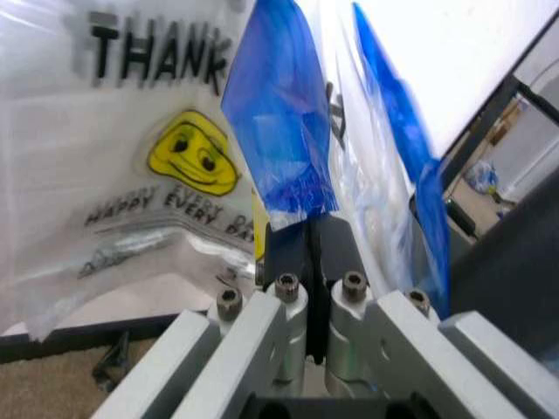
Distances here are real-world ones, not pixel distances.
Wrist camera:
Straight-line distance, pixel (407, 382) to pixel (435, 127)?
52.4 centimeters
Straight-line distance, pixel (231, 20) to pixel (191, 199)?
16.4 centimeters
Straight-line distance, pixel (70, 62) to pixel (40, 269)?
17.1 centimeters
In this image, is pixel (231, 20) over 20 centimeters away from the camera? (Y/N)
Y
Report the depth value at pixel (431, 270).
21.8 centimeters
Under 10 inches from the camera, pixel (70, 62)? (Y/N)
Y
